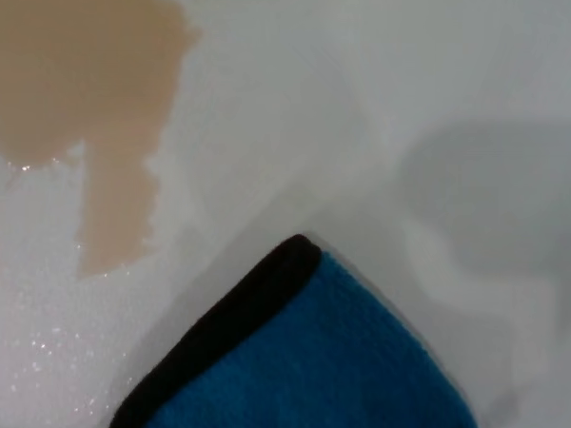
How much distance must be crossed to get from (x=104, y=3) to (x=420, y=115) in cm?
11.3

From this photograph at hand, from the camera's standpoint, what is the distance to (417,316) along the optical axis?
0.209m

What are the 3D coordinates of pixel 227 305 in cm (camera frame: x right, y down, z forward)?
(-2.0, 3.1, 19.7)

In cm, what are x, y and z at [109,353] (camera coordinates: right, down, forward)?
(-5.7, 4.5, 18.9)

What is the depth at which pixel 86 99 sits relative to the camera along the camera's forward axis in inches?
7.38

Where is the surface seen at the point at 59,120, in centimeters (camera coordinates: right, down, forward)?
(-7.2, -3.0, 18.6)

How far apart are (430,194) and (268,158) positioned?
0.060 m

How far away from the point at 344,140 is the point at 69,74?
0.305 ft

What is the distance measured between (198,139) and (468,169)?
0.098 meters

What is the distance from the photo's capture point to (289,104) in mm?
198

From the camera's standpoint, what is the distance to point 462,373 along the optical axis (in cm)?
21.3

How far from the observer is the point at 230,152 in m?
0.195

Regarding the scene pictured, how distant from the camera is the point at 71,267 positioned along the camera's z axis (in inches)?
7.38

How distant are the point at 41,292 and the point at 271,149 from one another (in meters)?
0.088

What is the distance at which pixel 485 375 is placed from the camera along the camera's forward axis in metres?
0.215

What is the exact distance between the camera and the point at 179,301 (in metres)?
0.193

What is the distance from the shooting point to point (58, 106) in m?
0.186

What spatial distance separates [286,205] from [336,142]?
0.093 feet
